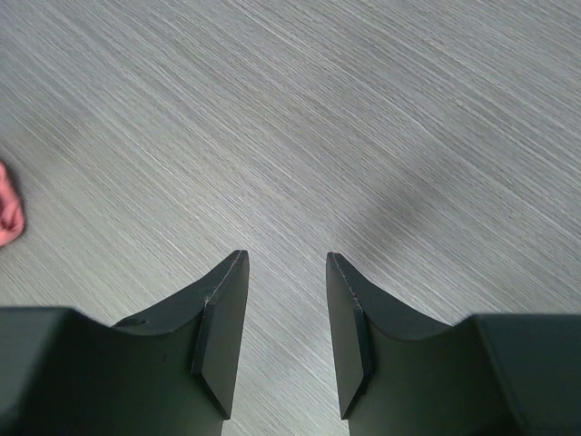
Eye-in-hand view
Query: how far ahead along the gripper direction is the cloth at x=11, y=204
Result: About 16.8 centimetres.
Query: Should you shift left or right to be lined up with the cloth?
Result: Left.
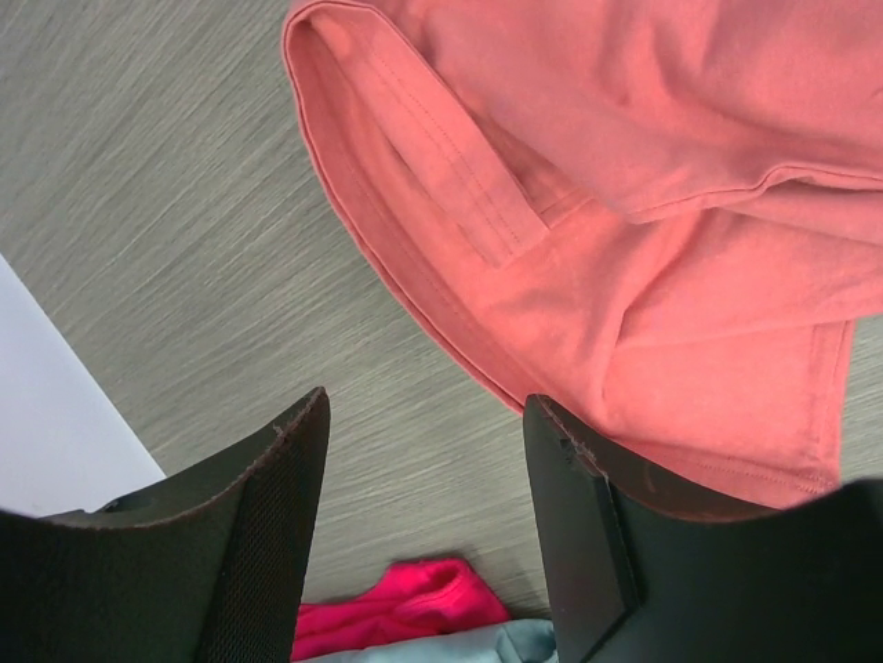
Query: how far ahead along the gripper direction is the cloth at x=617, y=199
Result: About 9.3 centimetres.
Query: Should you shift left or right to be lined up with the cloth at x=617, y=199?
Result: Right.
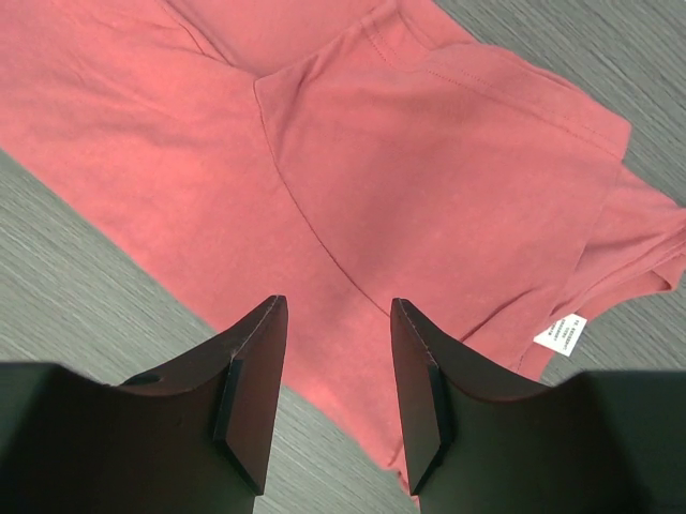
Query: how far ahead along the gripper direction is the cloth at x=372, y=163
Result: About 12.0 centimetres.
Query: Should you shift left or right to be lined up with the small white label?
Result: Right.
